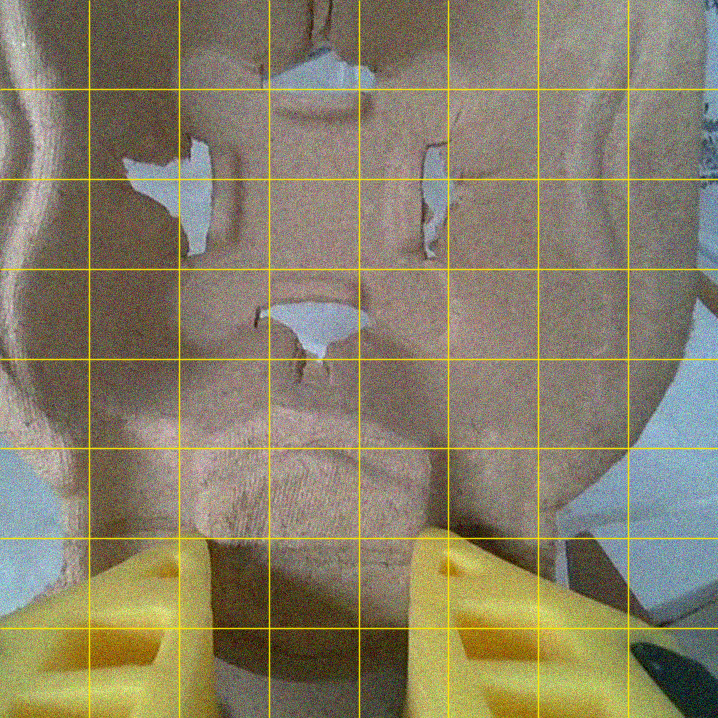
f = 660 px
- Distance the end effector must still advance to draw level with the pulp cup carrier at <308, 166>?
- 6.1 centimeters
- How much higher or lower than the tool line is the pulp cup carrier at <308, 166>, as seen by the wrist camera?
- Up by 4.4 centimeters
